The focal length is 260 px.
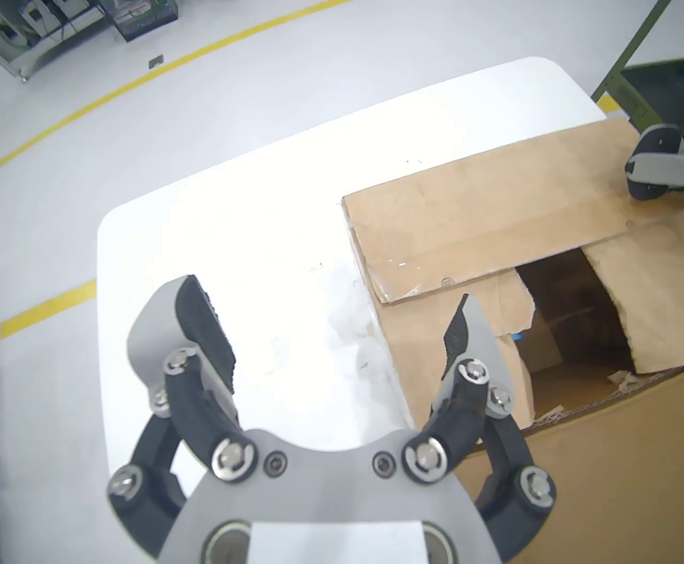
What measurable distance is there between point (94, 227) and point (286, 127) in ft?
3.86

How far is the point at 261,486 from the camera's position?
0.187 ft

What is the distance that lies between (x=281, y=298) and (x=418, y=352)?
0.25 meters

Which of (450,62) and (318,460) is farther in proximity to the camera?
(450,62)

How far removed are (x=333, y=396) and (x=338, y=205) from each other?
303mm

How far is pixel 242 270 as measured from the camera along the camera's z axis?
1.406 ft

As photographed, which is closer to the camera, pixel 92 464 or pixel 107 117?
pixel 92 464

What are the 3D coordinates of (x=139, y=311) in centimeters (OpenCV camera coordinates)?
(-34.0, 4.6, 43.6)

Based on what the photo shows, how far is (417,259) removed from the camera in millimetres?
221

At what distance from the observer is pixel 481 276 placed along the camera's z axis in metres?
0.21

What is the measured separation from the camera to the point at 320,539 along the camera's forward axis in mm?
49

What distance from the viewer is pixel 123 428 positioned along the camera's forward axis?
382 mm

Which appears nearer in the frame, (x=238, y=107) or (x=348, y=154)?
(x=348, y=154)

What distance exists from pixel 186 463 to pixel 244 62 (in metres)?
2.06

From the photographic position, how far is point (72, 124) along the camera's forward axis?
5.324 ft

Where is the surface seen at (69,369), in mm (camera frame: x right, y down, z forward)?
(-1245, 398, 1119)

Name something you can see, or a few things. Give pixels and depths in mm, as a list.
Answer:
- box [481, 213]: 224 mm

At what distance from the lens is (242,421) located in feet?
1.18
